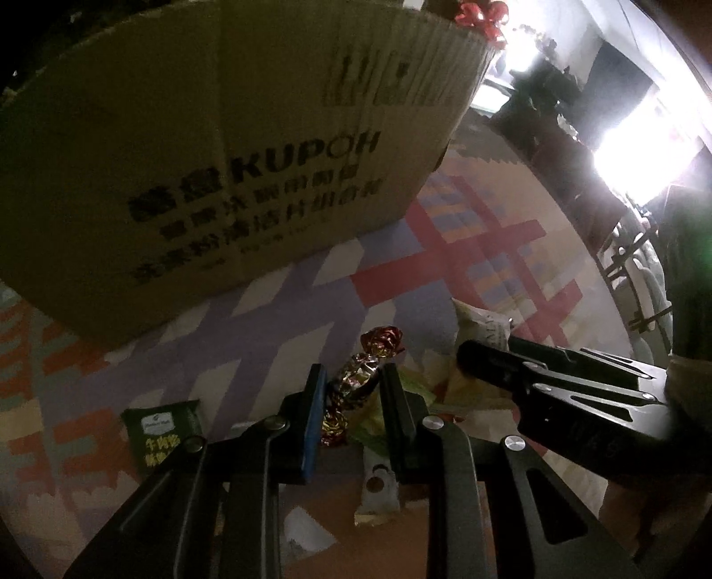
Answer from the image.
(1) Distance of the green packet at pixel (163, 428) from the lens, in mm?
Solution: 106
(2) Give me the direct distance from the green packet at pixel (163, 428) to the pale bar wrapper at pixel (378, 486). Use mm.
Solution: 118
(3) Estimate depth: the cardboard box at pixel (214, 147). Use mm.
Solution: 66
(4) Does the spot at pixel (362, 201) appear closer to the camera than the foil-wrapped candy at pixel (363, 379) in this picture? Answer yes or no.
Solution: no
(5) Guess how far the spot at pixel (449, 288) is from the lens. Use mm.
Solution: 194
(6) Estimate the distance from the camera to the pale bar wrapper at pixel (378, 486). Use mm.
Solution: 122
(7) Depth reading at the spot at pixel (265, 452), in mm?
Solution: 65
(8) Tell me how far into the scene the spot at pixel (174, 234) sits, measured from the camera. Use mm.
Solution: 87
